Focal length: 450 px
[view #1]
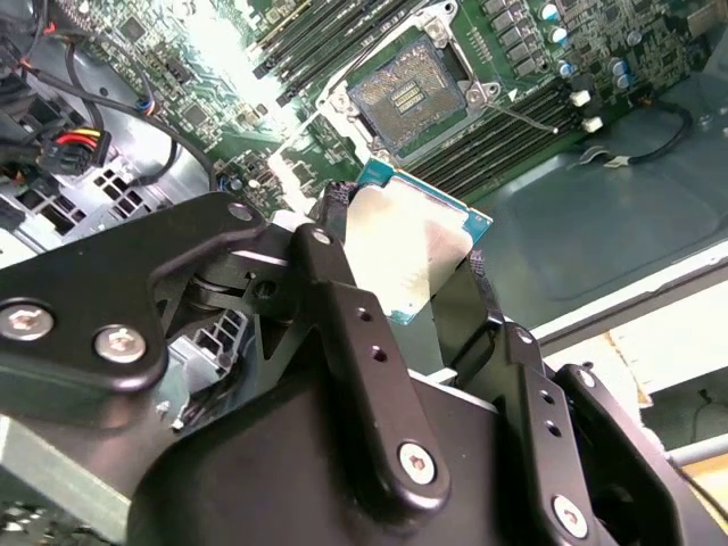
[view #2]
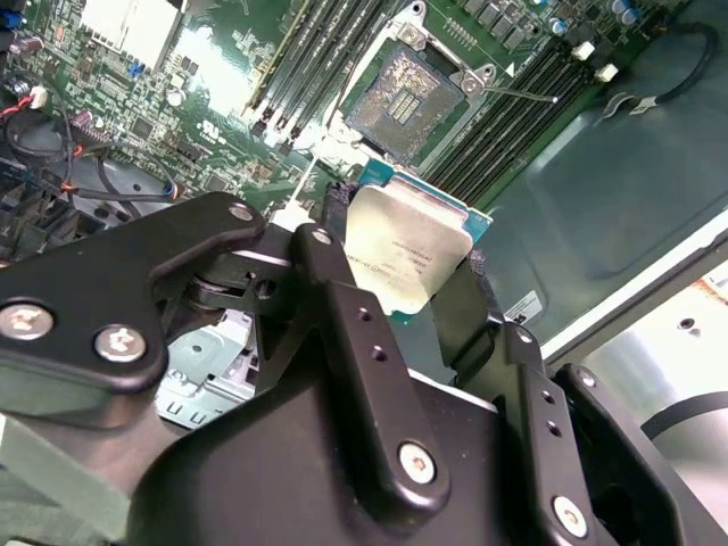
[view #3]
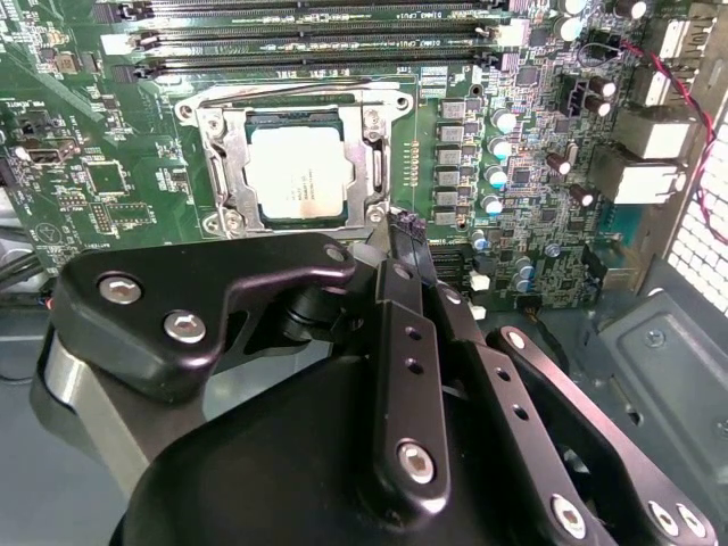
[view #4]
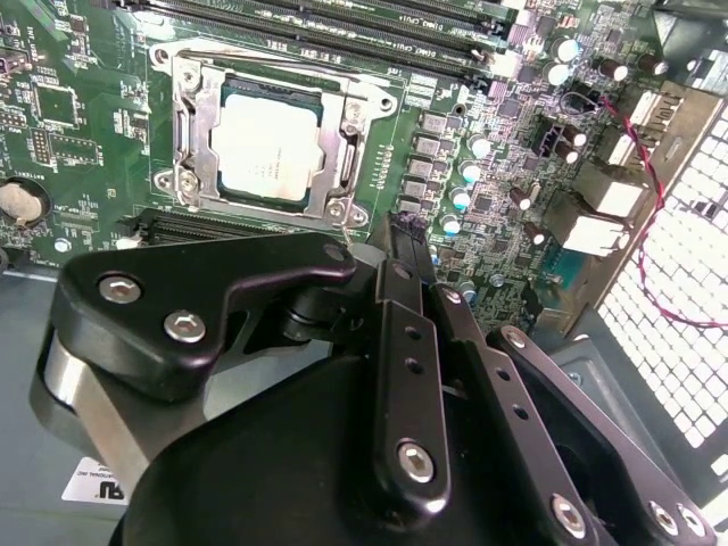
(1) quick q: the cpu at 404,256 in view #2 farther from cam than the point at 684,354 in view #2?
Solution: No.
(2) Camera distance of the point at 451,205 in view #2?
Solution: Approximately 15.4 centimeters.
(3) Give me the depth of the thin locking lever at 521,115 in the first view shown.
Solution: Estimated at 29.1 centimeters.
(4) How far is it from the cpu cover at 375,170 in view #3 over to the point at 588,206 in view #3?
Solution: Close to 11.0 centimeters.
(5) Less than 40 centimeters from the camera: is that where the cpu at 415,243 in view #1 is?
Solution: Yes.
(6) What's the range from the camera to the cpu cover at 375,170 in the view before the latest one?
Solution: I'd estimate 20.5 centimeters.
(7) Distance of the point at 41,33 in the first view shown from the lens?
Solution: It's 26.2 centimeters away.
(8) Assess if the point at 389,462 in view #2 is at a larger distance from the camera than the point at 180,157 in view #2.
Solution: No.
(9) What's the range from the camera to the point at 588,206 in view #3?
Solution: 22.5 centimeters from the camera.
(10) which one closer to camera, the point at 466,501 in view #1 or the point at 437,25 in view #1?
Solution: The point at 466,501 in view #1 is the nearer one.
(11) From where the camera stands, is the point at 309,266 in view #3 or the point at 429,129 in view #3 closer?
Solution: The point at 309,266 in view #3 sits closer.
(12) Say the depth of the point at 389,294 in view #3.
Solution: 10.8 centimeters or so.
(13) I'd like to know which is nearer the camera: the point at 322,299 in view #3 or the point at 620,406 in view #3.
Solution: the point at 322,299 in view #3
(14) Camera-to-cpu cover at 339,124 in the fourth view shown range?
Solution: 19.2 centimeters from the camera.
